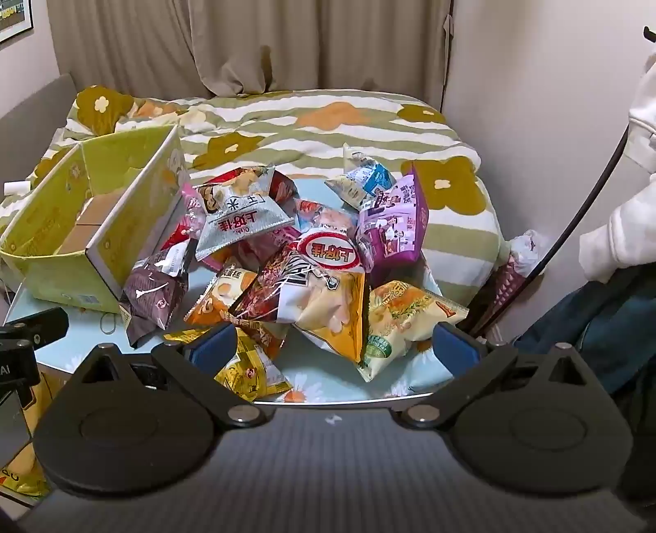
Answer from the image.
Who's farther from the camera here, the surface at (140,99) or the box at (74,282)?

surface at (140,99)

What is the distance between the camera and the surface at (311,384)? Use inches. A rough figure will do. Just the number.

11

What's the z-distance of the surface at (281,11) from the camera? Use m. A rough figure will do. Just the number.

1.05

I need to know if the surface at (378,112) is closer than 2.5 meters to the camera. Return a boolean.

true

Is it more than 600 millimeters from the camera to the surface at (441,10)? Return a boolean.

true

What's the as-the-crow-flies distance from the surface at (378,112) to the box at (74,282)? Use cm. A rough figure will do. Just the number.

114

